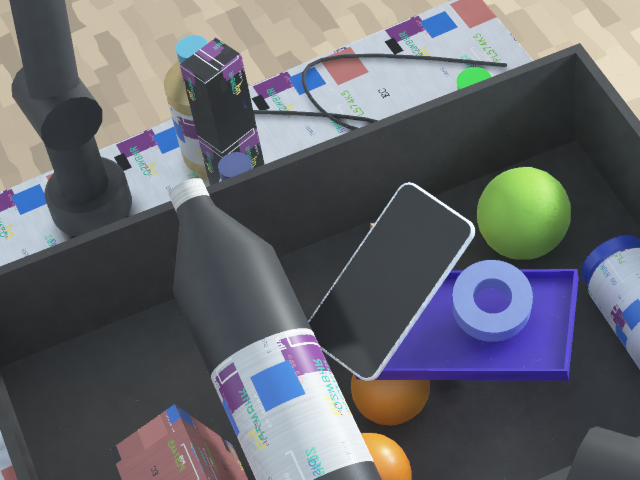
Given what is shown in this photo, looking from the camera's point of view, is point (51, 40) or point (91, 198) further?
point (91, 198)

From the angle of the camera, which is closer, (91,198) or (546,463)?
(546,463)

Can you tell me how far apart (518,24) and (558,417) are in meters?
1.508

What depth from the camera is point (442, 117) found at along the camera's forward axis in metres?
1.534

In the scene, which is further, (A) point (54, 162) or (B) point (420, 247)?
(A) point (54, 162)

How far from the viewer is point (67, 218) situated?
1.607 meters

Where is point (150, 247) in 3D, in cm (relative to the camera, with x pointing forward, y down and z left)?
(150.5, 0.7, 14.9)

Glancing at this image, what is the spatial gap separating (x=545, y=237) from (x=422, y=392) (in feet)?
0.622

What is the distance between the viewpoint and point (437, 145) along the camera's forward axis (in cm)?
155.9

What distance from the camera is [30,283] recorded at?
4.847 ft

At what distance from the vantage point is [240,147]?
61.23 inches

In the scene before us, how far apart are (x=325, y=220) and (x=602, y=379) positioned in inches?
11.65

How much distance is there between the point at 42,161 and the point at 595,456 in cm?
206.6

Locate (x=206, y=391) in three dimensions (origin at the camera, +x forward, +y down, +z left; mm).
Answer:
(1497, 133, 100)

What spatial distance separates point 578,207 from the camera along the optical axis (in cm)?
158.0

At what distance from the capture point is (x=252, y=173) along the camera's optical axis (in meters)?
1.495

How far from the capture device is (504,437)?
143.3cm
